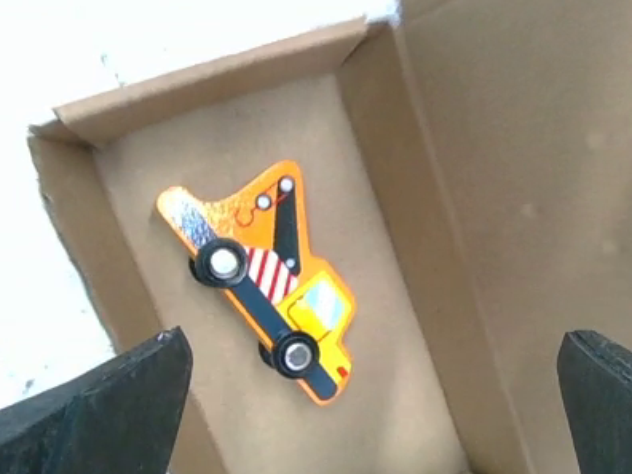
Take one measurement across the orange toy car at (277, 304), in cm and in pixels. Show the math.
Real span ≈ 7.6 cm
Edge pixels: (231, 196), (319, 404)
Span in the image = √((319 - 231)² + (404 - 196)²) = 226 px
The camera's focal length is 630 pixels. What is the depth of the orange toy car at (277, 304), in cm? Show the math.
Distance from the camera = focal length × real span / span in the image = 630 × 7.6 / 226 = 21.2 cm
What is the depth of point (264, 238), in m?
0.209
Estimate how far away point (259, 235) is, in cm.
20.9
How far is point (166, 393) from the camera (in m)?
0.133
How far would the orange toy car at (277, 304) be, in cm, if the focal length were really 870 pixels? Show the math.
Distance from the camera = focal length × real span / span in the image = 870 × 7.6 / 226 = 29.3 cm
